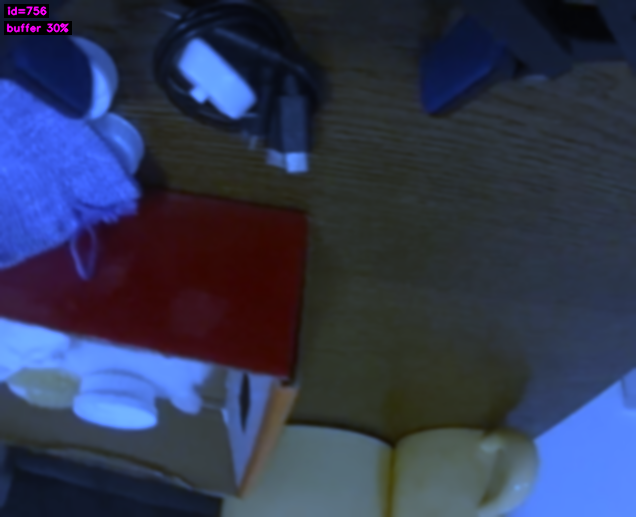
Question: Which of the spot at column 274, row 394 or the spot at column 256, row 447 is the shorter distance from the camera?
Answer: It's the spot at column 274, row 394.

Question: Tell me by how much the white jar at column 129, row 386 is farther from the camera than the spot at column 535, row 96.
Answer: Close to 80 millimeters.

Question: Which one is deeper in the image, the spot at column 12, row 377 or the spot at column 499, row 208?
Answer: the spot at column 12, row 377

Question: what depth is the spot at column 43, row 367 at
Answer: Depth: 235 millimeters.

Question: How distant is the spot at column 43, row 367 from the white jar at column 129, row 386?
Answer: That's roughly 43 millimeters.

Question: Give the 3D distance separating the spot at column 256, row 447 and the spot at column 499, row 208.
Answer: Estimated: 150 millimeters.

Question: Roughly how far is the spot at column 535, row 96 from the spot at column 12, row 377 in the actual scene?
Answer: Close to 259 millimeters.

